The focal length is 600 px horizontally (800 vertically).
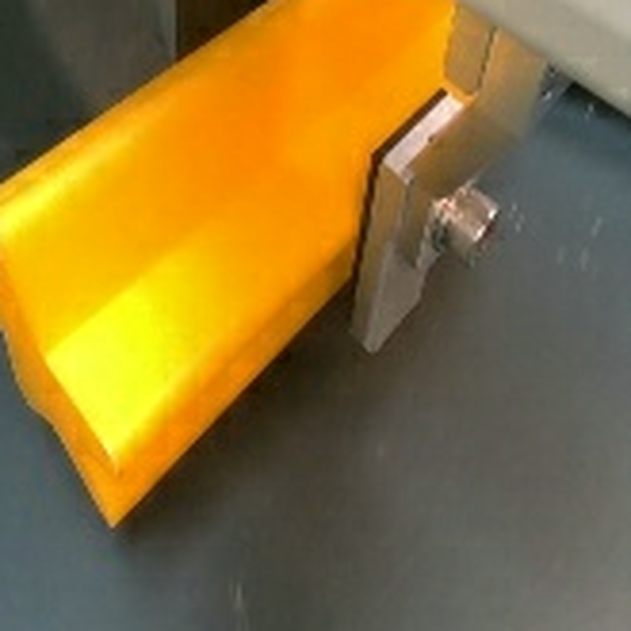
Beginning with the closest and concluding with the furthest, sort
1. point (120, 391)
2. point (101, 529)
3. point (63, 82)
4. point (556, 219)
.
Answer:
1. point (120, 391)
2. point (101, 529)
3. point (63, 82)
4. point (556, 219)

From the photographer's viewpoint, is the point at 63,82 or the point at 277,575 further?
the point at 63,82

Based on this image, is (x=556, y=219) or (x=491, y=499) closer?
(x=491, y=499)

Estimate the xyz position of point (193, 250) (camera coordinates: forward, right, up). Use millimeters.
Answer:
(121, -25, 10)

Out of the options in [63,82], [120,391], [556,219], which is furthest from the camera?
[556,219]

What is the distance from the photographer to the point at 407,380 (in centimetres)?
15.7

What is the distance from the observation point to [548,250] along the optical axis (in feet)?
0.610

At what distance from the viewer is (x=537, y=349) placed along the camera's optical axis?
16.7 centimetres

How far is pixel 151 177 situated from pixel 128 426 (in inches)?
1.45

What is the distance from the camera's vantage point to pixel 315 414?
5.87 inches

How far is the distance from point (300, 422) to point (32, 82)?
0.331 feet

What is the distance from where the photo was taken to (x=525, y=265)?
7.15 inches

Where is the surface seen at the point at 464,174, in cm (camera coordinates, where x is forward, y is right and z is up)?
(11.2, 2.6, 1.9)

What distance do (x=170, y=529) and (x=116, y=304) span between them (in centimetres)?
4.2

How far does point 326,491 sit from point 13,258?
78mm

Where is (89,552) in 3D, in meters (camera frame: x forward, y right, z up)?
(0.125, -0.049, -0.039)

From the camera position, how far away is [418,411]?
0.153m

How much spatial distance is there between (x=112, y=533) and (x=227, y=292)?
0.163 feet

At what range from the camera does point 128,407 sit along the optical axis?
0.333ft

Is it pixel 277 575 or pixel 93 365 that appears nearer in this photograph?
pixel 93 365

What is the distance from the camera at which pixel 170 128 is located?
4.52 inches

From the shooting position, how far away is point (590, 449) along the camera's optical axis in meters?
0.154
